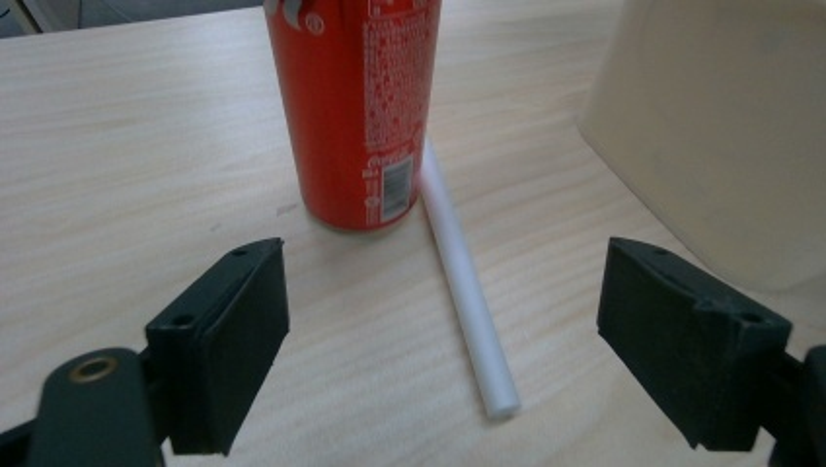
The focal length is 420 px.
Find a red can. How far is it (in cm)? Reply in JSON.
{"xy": [353, 45], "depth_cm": 12.6}
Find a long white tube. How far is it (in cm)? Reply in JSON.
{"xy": [499, 397], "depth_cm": 14.7}
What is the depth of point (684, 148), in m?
0.189
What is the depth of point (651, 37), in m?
0.188
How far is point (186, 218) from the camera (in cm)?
19.4
